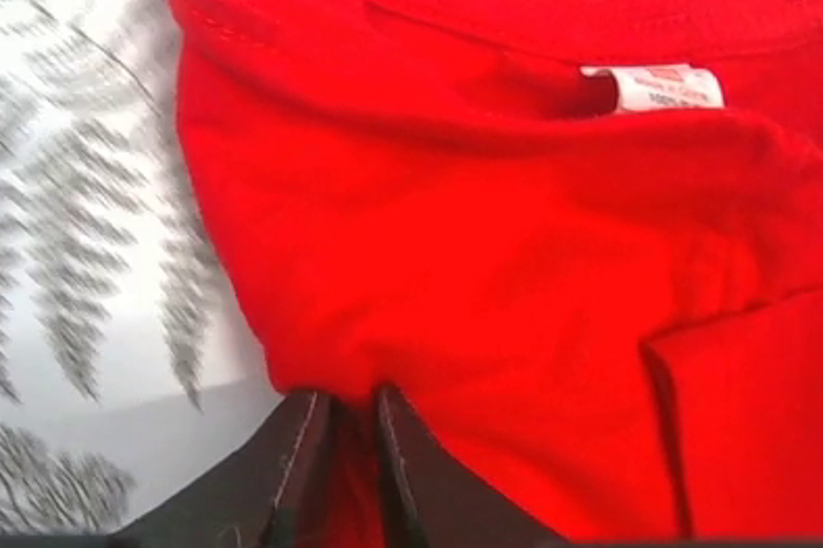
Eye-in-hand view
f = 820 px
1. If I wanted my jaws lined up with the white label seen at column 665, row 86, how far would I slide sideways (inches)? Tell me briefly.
2.4 inches to the right, more or less.
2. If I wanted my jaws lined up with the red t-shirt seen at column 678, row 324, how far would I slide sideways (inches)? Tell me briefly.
2.5 inches to the right, more or less.
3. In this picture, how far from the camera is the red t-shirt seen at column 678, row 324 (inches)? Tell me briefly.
About 6.3 inches.
